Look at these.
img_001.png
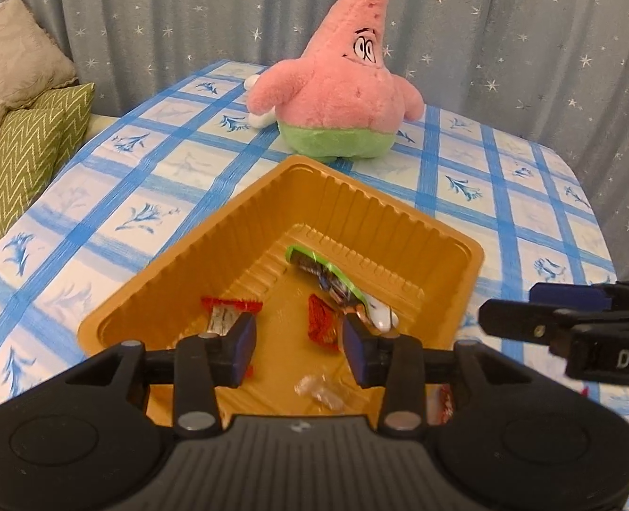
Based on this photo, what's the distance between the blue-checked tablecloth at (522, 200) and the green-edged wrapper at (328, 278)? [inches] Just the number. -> 14.1
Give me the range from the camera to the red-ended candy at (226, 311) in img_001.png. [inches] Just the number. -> 10.6
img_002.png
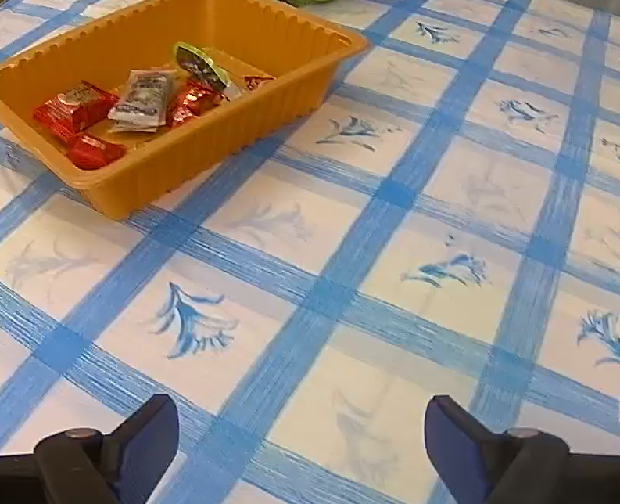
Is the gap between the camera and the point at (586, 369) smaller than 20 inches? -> yes
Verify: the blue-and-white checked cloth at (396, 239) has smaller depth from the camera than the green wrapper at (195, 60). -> yes
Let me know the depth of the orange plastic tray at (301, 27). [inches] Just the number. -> 19.4
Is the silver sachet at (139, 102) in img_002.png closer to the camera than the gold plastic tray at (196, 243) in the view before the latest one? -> no
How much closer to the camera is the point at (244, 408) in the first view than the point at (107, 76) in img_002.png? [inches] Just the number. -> 10.1
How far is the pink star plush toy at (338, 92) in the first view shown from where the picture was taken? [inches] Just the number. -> 14.2
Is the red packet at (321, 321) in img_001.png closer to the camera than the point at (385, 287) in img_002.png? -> yes
